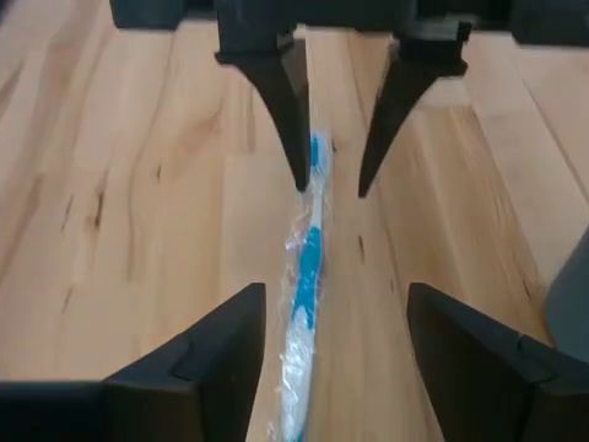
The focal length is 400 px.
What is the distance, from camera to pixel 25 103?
1.047 feet

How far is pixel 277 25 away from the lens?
15.4cm

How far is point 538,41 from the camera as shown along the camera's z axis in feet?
0.435

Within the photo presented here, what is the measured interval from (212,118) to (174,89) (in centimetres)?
4.9

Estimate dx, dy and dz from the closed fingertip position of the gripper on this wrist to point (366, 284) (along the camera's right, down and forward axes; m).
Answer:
(0.025, 0.014, 0.107)

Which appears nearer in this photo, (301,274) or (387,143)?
(387,143)

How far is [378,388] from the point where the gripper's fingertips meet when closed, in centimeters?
10.2

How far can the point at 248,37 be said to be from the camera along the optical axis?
157mm

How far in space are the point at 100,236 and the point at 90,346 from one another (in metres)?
0.068

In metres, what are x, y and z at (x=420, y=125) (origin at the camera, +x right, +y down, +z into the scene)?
(0.088, -0.066, 0.274)

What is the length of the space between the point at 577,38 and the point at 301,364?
17.4 cm

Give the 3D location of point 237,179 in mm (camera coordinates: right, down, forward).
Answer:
(-37, -27, 261)

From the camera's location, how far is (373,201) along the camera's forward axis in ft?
0.800

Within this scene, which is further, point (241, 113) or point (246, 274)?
point (241, 113)

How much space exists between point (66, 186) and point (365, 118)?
0.686ft

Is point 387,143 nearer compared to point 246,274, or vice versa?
point 387,143

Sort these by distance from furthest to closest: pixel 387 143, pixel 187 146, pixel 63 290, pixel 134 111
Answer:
pixel 134 111 > pixel 187 146 > pixel 63 290 > pixel 387 143

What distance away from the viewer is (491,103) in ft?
0.917

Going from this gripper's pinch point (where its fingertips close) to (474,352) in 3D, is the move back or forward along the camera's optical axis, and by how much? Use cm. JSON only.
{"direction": "back", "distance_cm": 3.8}

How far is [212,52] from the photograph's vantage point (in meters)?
0.336

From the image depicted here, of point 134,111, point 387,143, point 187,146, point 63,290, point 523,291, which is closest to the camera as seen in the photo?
point 387,143

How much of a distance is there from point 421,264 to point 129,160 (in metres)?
0.205

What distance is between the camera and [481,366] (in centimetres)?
6.9

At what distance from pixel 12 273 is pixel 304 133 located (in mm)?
192

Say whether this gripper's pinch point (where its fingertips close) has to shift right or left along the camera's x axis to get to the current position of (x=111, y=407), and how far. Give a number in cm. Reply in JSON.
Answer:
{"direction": "left", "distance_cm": 3.0}

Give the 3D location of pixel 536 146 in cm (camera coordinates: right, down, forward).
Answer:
(16.0, -4.9, 25.6)

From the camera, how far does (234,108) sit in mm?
297
